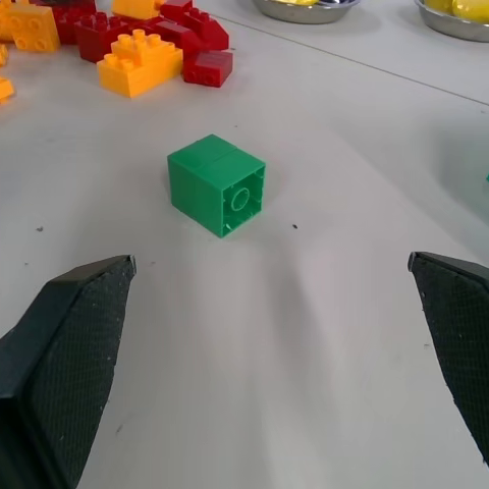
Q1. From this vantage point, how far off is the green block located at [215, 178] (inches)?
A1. Looks like 7.3 inches.

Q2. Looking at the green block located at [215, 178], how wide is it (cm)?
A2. Around 5.3 centimeters, I'd say.

